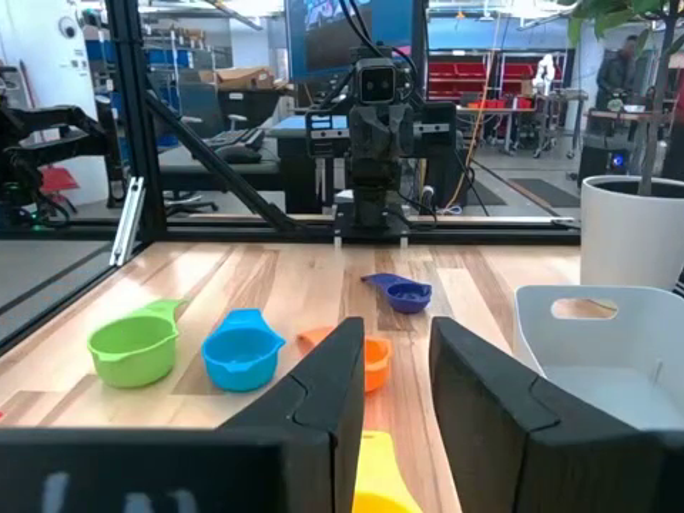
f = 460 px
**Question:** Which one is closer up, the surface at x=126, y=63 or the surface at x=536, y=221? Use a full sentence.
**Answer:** Of the surface at x=126, y=63 and the surface at x=536, y=221, the shallower in depth is the surface at x=126, y=63.

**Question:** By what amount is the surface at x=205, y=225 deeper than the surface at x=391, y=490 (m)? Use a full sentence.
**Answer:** Measured from the camera, the surface at x=205, y=225 sits behind the surface at x=391, y=490 by 0.589 m.

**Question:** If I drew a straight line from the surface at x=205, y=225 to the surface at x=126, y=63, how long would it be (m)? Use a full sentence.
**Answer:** From the surface at x=205, y=225 to the surface at x=126, y=63 it is 0.280 m.

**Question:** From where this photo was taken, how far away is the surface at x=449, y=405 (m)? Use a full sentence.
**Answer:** The z-distance from the camera to the surface at x=449, y=405 is 0.090 m.

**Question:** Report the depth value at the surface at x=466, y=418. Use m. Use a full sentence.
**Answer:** The surface at x=466, y=418 appears at a camera distance of 0.081 m.

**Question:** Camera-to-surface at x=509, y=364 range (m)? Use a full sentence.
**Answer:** The camera is separated from the surface at x=509, y=364 by 0.080 m.

